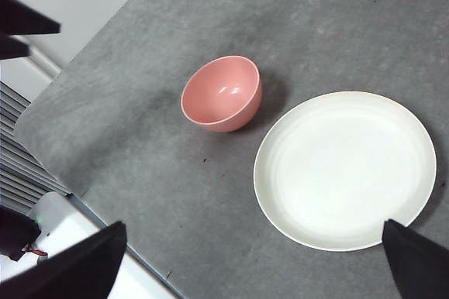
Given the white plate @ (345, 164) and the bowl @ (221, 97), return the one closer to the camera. The white plate
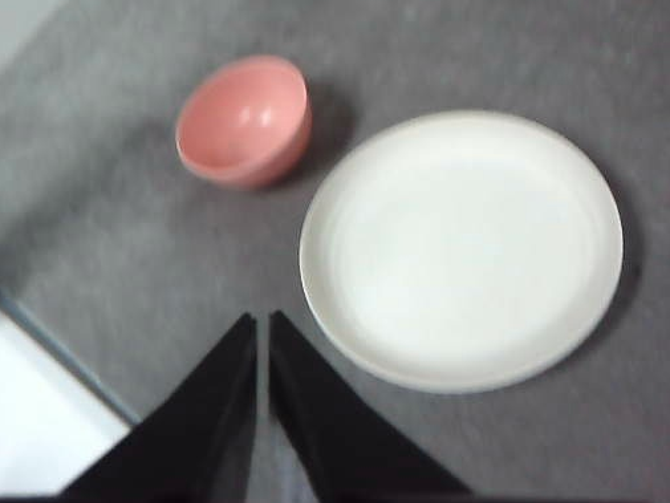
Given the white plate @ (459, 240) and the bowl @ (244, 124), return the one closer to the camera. The white plate
